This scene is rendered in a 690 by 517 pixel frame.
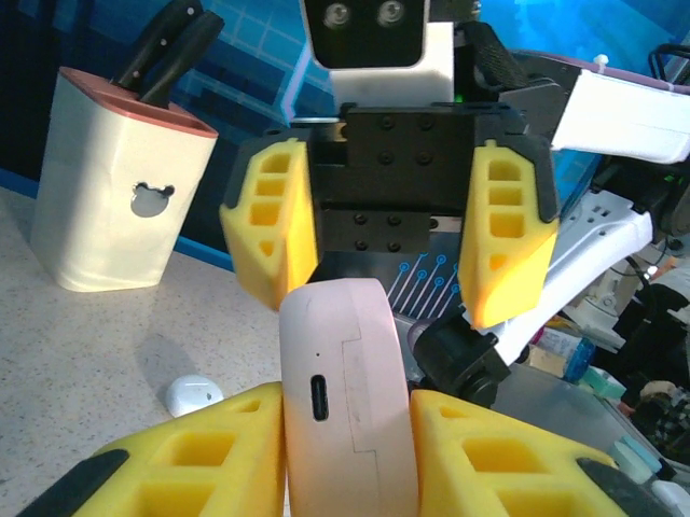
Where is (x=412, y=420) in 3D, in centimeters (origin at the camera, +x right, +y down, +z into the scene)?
(1.4, 3.3, 8.4)

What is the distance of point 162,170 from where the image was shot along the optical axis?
0.427 metres

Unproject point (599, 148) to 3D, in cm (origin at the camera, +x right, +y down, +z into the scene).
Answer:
(19.8, -8.5, 32.3)

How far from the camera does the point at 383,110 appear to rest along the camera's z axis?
167 millimetres

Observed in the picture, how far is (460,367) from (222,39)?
0.528 meters

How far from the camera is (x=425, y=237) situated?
0.644 feet

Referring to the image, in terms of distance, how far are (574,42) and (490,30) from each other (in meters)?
0.511

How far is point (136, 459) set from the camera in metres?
0.061

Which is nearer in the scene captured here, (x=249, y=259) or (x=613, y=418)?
(x=249, y=259)

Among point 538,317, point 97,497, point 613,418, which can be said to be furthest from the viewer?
point 613,418

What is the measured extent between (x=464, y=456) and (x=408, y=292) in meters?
0.696

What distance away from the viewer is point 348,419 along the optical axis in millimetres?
79

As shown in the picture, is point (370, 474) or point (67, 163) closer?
point (370, 474)

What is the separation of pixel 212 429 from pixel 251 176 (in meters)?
0.100

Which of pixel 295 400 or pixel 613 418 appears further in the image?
pixel 613 418

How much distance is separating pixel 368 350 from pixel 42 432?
12.76 inches

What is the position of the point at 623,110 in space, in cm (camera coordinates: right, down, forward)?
(20.9, -11.1, 31.1)

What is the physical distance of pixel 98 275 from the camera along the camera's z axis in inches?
17.54

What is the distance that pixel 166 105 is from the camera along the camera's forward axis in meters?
0.458

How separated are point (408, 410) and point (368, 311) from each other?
0.069 ft

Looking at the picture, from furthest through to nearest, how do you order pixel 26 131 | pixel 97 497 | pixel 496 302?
pixel 26 131 → pixel 496 302 → pixel 97 497

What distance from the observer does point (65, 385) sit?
337 millimetres

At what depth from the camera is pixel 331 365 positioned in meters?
0.083
